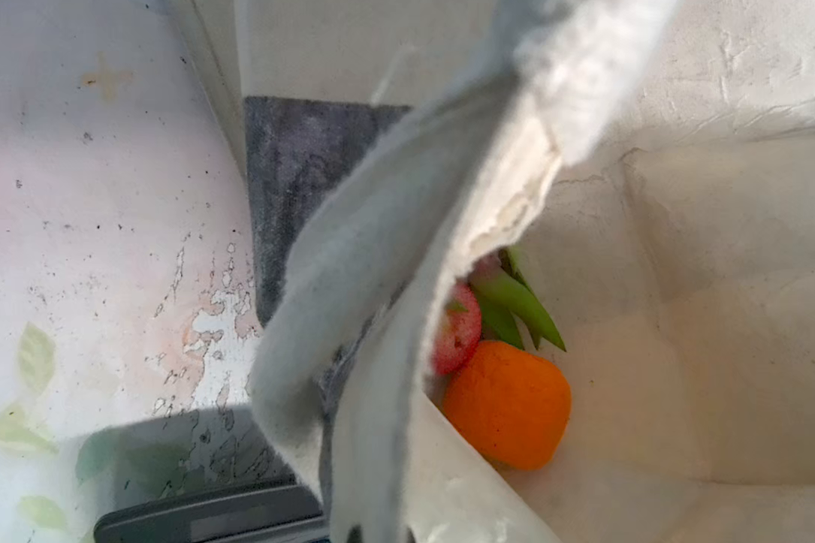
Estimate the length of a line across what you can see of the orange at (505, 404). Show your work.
Real size ~ 6.4 cm
Opposite edges: (450, 382), (565, 428)
Size in pixels = sqrt((565 - 450)**2 + (428 - 382)**2) = 124 px
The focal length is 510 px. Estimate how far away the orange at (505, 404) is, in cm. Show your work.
Depth = focal length * real size / size in pixels = 510 * 6.4 / 124 = 26.3 cm
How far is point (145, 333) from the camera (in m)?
0.266
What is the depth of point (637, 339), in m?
0.307
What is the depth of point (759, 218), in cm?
26.5
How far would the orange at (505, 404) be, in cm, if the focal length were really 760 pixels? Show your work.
Depth = focal length * real size / size in pixels = 760 * 6.4 / 124 = 39.2 cm
